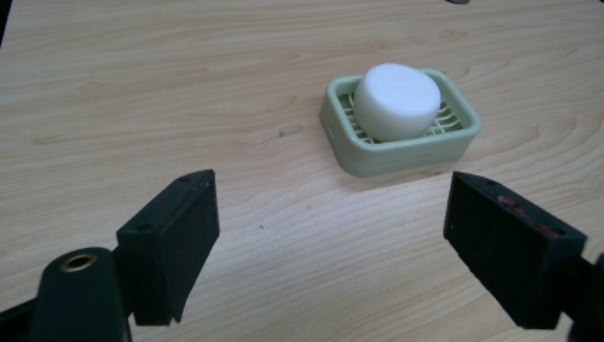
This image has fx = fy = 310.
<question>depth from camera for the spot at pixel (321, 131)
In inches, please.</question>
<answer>10.8</answer>
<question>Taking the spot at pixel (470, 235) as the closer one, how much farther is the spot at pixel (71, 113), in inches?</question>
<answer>6.7</answer>
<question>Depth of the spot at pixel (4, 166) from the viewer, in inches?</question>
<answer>8.8</answer>
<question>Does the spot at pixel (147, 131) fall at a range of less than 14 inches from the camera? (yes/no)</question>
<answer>yes</answer>
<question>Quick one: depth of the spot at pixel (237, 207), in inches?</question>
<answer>8.9</answer>
